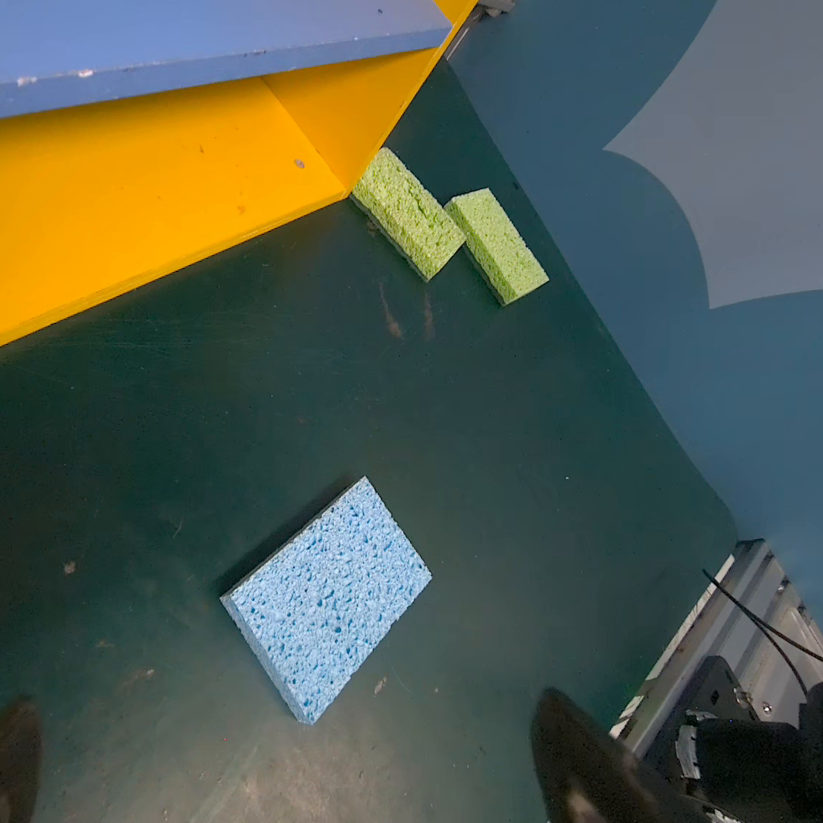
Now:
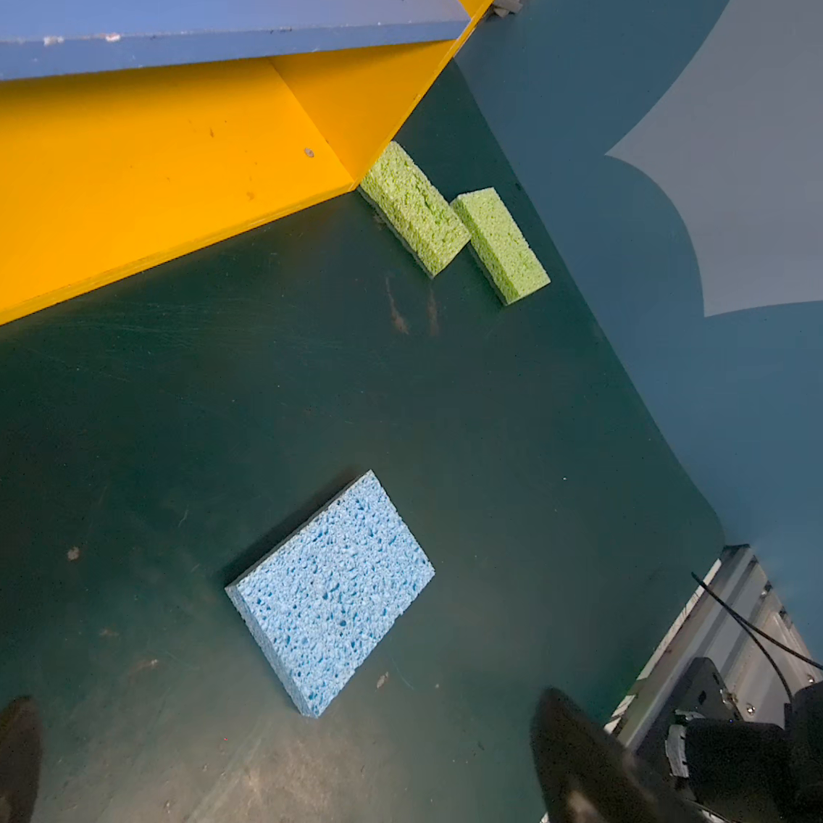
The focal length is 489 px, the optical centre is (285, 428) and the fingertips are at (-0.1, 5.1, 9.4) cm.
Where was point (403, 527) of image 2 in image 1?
[398, 533]
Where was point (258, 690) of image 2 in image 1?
[255, 697]
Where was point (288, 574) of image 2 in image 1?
[282, 583]
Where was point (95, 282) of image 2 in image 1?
[89, 302]
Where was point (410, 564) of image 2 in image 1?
[406, 569]
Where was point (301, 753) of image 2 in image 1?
[299, 760]
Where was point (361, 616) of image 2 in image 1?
[357, 623]
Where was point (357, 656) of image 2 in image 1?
[353, 662]
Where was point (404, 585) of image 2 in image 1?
[400, 590]
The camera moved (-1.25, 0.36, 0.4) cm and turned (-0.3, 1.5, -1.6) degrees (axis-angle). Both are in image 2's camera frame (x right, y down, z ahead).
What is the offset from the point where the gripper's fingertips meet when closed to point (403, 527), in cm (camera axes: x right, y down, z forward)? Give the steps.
Match in image 1: (398, 533)
Lens distortion: small
Without the rotation = (398, 533) rotated by (0.3, -1.5, 1.6) degrees = (382, 533)
Disparity in x = 382 - 403 = -21 px
Pixels from centre = 382 - 285 = 97 px
Depth = (focal length · move right - pixels from centre · move ahead) / disparity = (489 · (-1.25) - 97 · 0.4) / (-21) = (-611.25 - 38.8) / (-21) = -650.05 / (-21) = 31.0 cm
Right of the camera ≈ 7.5 cm
Down from the camera ≈ 5.8 cm
From the fingertips = (right, down, depth) - fingertips = (7.5, 5.8, 31.0) - (-0.1, 5.1, 9.4) = (7.6, 0.7, 21.6) cm
Would closing now pinch that exact spot? no
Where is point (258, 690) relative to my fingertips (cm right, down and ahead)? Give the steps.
Match in image 1: (255, 697)
Lens distortion: small
Without the rotation = (255, 697) rotated by (0.3, -1.5, 1.6) degrees = (235, 693)
Disparity in x = 235 - 258 = -23 px
Pixels from centre = 235 - 285 = -50 px
Depth = (focal length · move right - pixels from centre · move ahead) / disparity = (489 · (-1.25) - (-50) · 0.4) / (-23) = (-611.25 - (-20)) / (-23) = -591.25 / (-23) = 25.7 cm
Right of the camera ≈ -1.4 cm
Down from the camera ≈ 12.7 cm
From the fingertips = (right, down, depth) - fingertips = (-1.4, 12.7, 25.7) - (-0.1, 5.1, 9.4) = (-1.3, 7.6, 16.3) cm
Would closing now pinch that exact spot? no
